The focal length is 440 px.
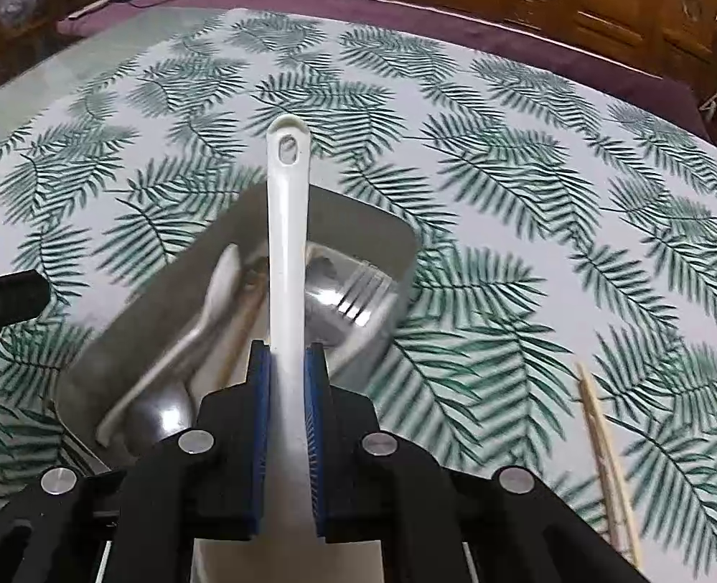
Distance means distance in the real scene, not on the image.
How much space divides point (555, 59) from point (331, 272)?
0.936 meters

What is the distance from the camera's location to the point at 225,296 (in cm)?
26.9

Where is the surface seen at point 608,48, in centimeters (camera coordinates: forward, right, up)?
(93.6, 71.8, 62.4)

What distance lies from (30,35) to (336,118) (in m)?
1.645

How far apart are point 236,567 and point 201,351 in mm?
186

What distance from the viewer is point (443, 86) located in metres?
0.500

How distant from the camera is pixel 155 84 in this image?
1.646 feet

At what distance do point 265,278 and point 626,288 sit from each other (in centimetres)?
28.4

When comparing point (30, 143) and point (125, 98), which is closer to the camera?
point (30, 143)

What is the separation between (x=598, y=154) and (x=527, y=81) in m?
0.175

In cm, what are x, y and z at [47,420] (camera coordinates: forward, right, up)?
(22.2, -19.1, -8.8)

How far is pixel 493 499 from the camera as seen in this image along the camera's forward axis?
7.2 cm

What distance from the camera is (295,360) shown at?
12.5cm

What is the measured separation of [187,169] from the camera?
380 millimetres

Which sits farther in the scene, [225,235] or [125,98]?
[125,98]

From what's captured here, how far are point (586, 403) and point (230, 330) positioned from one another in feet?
0.774

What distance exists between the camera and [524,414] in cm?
25.0

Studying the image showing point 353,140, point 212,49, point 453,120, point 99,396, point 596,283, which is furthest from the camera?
point 212,49

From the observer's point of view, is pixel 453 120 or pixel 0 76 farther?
pixel 0 76

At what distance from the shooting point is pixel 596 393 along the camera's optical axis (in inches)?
10.15

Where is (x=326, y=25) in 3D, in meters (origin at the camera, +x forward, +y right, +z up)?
(0.641, -0.039, 0.440)

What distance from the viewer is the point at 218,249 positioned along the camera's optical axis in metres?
0.275

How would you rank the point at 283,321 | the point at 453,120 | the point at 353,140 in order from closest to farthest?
1. the point at 283,321
2. the point at 353,140
3. the point at 453,120
